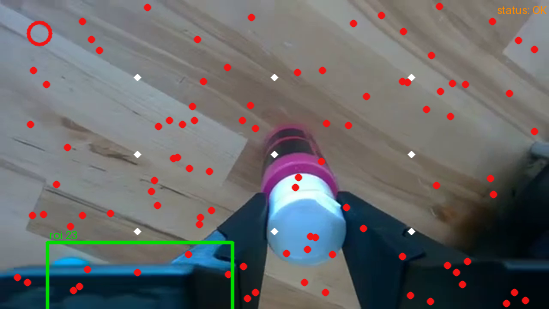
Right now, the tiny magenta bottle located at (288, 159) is 2 centimetres from the gripper tips.
